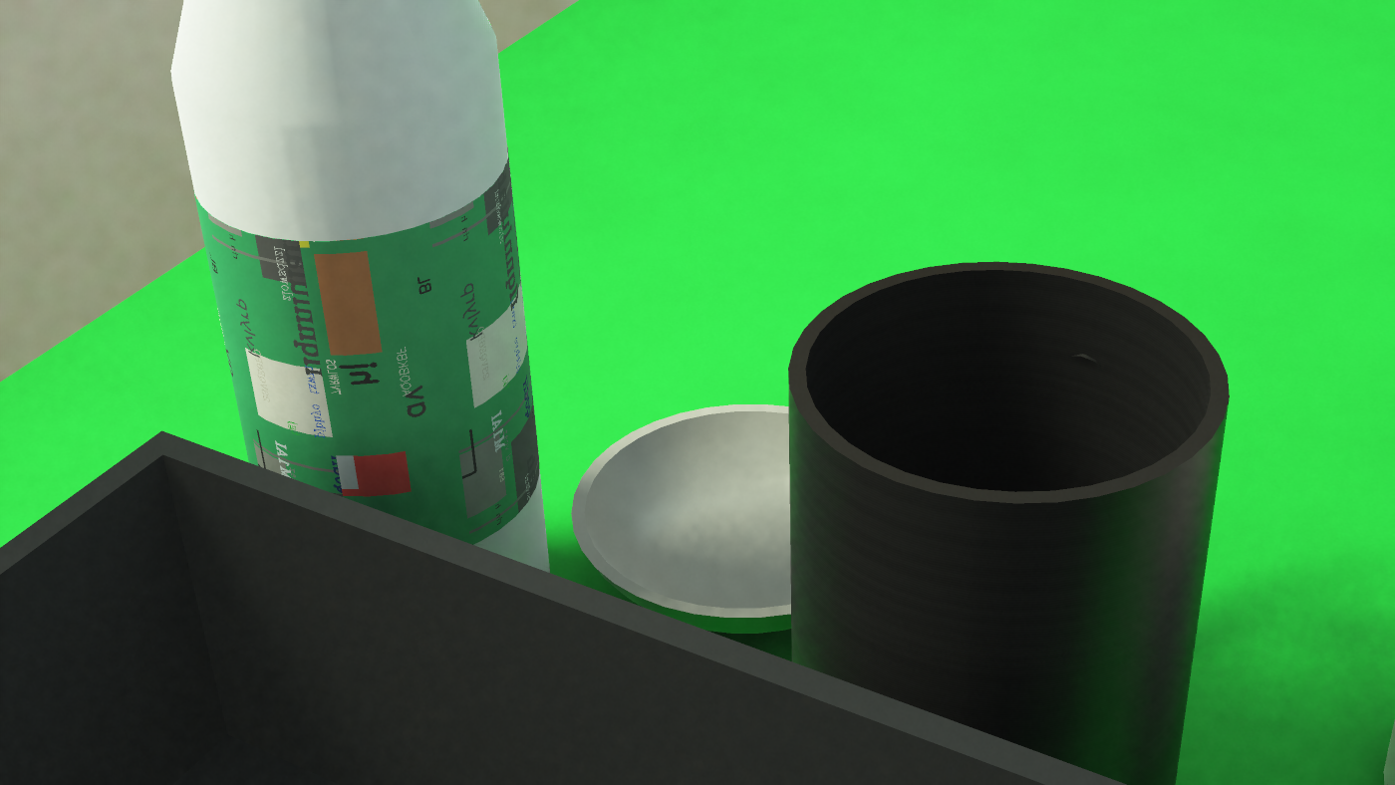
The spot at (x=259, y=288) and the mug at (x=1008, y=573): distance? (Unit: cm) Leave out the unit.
14.8
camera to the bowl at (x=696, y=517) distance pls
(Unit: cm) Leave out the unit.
46.3
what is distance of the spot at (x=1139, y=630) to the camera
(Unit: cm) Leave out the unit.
32.6
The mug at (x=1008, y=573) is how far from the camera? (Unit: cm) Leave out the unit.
31.2
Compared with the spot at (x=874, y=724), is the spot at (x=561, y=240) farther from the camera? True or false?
True
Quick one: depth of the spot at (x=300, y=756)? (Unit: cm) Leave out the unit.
39.9
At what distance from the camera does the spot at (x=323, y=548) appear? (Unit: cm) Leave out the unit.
35.7
